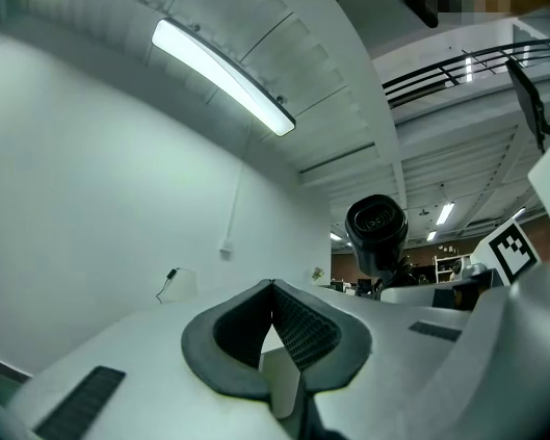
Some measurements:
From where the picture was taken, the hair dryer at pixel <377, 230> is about 0.15 metres away.
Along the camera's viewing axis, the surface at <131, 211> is 0.77 metres out.
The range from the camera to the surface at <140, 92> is 0.76 metres.
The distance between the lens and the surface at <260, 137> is 1.65 metres.
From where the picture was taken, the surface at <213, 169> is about 1.23 metres away.
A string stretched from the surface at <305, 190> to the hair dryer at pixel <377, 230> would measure 2.21 metres.
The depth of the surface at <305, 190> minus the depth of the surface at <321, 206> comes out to -0.36 metres.
